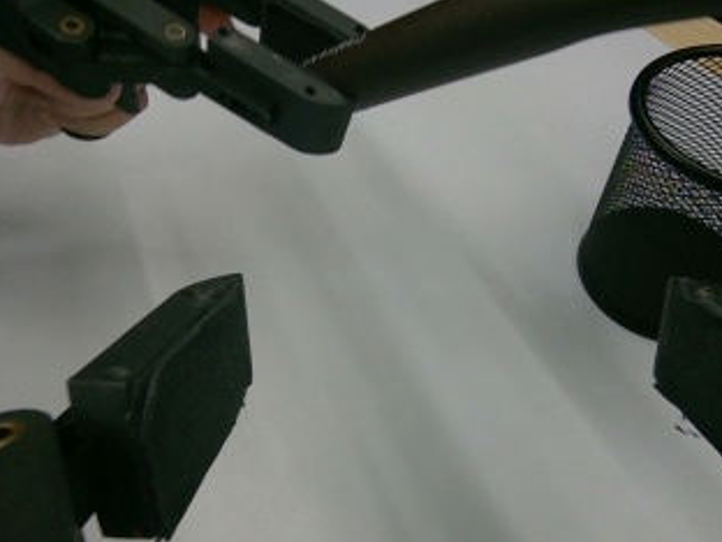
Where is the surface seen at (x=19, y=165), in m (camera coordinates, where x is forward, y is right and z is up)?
(0.341, -0.215, 0.067)

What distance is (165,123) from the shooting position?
0.35m

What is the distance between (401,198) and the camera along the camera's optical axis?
29.2cm

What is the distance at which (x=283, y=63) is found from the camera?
13.4 cm

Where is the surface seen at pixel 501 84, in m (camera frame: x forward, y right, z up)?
(0.349, 0.100, 0.133)

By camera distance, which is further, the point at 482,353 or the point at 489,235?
the point at 489,235

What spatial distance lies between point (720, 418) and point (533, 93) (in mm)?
312

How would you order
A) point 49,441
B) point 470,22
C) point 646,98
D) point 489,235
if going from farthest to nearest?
point 489,235 → point 646,98 → point 470,22 → point 49,441

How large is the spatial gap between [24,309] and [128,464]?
0.824 ft

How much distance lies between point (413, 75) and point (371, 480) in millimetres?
154

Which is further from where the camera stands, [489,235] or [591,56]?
[591,56]

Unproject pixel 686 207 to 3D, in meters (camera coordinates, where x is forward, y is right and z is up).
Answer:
(0.166, 0.114, 0.022)

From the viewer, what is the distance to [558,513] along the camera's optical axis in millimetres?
185

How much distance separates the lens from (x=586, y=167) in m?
0.29

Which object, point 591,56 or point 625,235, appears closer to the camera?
point 625,235

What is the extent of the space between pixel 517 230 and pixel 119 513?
9.42 inches

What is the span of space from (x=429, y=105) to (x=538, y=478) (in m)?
0.25

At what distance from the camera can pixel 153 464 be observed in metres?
0.07

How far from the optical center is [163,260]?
28.2 cm

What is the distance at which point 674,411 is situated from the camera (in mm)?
202

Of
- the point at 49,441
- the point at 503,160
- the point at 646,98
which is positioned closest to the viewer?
the point at 49,441

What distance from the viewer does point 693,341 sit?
77 millimetres

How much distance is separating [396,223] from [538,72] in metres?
0.17
